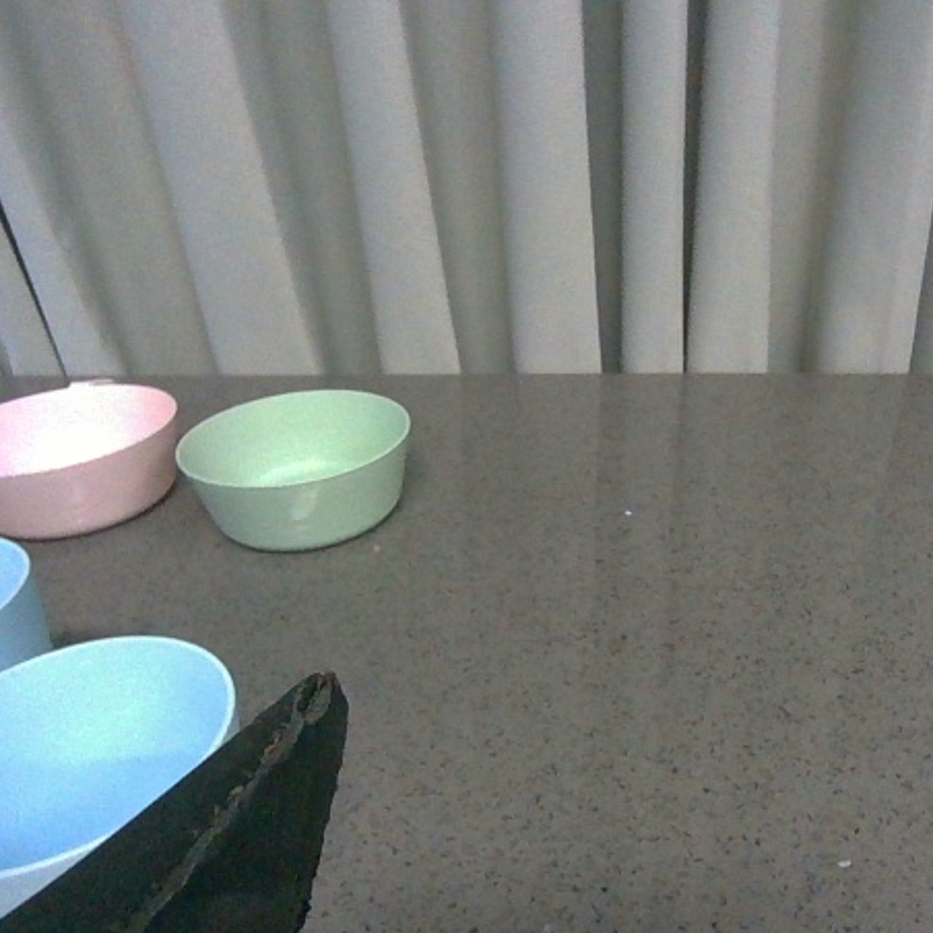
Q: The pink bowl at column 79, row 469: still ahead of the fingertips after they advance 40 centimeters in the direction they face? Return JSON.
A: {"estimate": false}
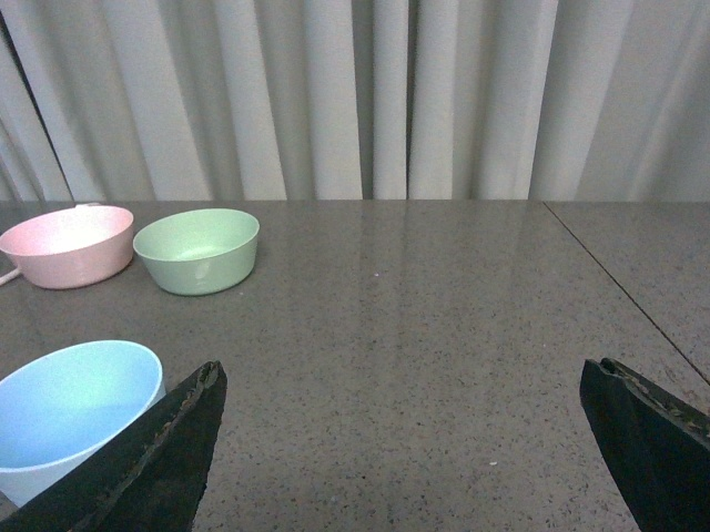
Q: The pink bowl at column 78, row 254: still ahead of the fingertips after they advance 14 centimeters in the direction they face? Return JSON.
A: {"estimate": true}
